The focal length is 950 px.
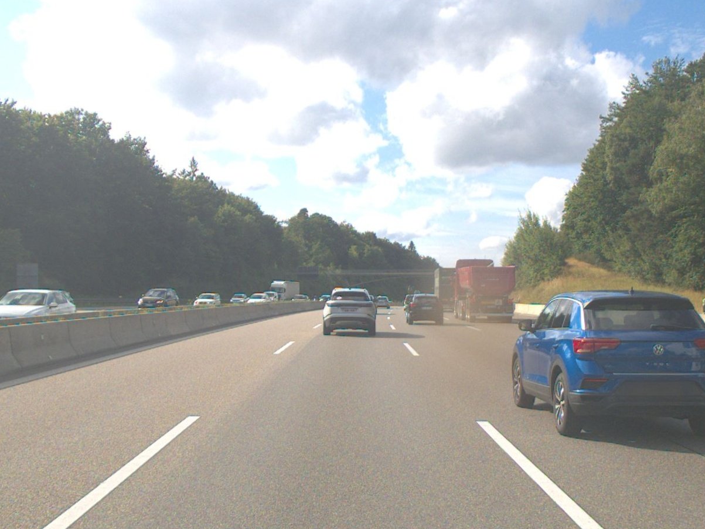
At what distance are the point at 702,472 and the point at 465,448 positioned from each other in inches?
88.3

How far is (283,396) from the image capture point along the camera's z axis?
556 inches

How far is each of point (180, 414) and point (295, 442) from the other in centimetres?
252

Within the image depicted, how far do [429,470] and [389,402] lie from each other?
200 inches

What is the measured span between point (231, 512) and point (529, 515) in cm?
209

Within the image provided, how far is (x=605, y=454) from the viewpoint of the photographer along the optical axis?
909 cm

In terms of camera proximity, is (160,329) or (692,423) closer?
(692,423)

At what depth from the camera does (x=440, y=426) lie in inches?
433

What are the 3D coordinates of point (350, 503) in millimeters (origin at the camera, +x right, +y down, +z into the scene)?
(-16, 1675, 6928)

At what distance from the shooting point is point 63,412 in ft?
39.3

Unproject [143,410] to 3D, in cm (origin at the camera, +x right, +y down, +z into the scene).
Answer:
(-272, 180, 1231)

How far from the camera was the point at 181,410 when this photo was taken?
12168 millimetres

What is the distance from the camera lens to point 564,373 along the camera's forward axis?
34.4 ft

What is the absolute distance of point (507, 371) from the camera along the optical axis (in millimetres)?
18708

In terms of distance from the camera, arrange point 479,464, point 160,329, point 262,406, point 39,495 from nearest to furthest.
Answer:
point 39,495 < point 479,464 < point 262,406 < point 160,329

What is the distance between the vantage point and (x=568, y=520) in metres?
6.48

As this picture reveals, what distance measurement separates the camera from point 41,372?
17.9 m

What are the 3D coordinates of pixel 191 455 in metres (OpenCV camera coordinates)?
(-1.52, 1.72, 8.93)

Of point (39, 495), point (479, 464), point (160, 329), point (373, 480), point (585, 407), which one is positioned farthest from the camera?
point (160, 329)

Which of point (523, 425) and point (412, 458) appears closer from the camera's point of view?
point (412, 458)

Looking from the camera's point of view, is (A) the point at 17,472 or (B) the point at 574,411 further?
(B) the point at 574,411

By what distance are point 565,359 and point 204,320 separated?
2946 cm

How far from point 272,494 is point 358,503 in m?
0.71
